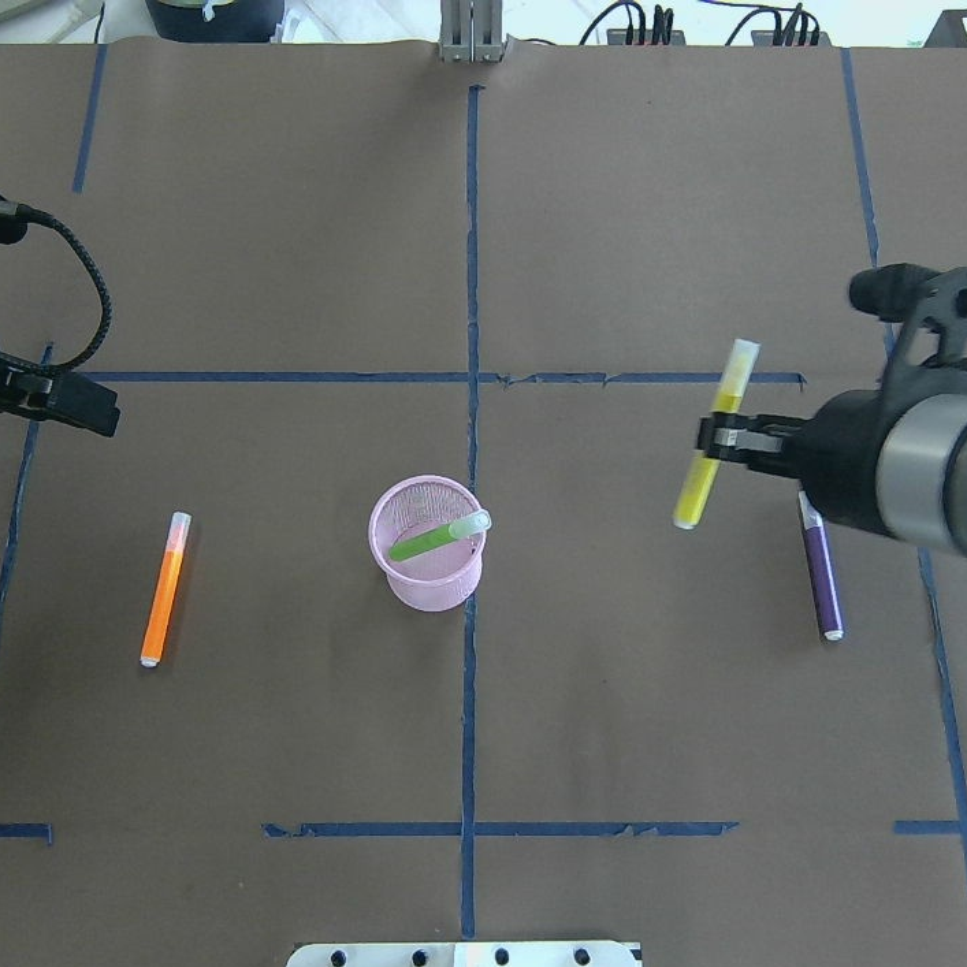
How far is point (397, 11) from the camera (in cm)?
119.7
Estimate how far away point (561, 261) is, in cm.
94.2
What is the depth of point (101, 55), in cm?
102.6
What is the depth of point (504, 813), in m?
0.760
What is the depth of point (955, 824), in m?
0.762
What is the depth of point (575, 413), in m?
0.889
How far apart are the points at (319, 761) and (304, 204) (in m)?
0.550
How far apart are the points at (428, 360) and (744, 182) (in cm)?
38.1
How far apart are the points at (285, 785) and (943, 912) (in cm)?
52.2
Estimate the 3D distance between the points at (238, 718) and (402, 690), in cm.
13.7
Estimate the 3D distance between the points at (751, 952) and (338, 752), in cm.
35.5
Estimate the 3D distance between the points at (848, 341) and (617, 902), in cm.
55.3
